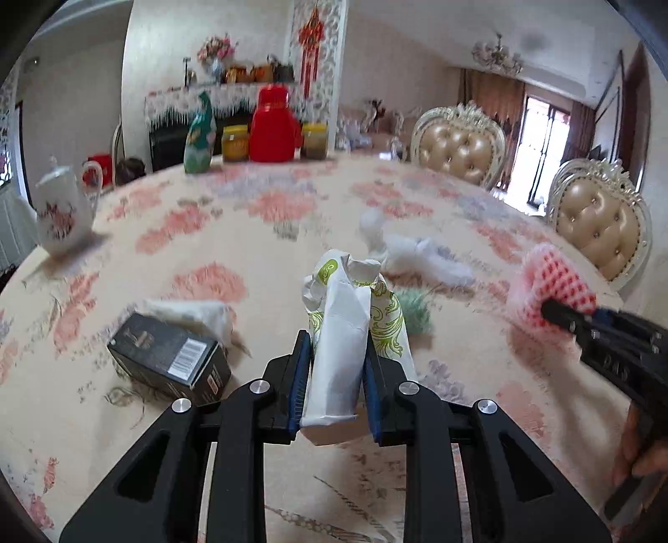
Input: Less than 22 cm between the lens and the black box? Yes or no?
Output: yes
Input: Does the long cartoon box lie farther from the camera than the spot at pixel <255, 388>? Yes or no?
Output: long cartoon box not found
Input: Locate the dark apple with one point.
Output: dark apple not visible
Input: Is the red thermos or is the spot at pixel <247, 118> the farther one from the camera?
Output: spot at pixel <247, 118>
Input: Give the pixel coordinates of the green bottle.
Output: <201, 136>
